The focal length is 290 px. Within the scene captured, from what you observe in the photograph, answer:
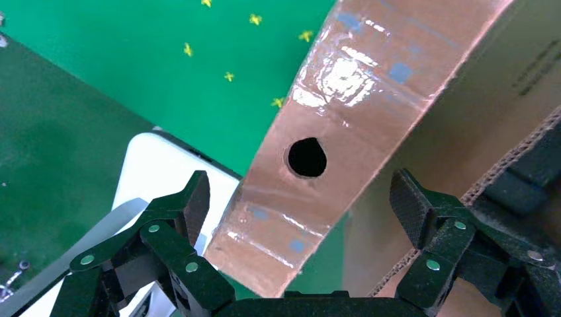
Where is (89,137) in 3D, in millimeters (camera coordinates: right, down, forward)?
(-331, -42, 491)

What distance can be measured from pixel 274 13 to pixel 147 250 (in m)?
0.313

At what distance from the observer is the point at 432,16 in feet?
0.360

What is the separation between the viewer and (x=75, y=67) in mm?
429

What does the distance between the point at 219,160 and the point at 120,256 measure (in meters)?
0.351

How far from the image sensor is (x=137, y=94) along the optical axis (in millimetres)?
424

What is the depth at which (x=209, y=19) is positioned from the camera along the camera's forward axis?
0.352 meters

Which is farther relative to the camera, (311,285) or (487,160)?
(311,285)

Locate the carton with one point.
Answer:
[523,72]

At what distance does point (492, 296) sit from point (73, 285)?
13.3cm

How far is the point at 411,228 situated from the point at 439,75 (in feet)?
0.218

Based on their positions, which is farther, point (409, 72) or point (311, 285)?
point (311, 285)

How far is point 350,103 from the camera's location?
0.122 meters

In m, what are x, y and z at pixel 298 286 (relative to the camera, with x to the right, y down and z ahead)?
(0.029, 0.233, 0.537)

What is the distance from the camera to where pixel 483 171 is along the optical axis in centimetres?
16.2

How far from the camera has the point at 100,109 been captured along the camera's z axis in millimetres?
458

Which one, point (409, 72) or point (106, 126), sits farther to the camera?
point (106, 126)

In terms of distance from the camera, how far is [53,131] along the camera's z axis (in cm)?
50.4
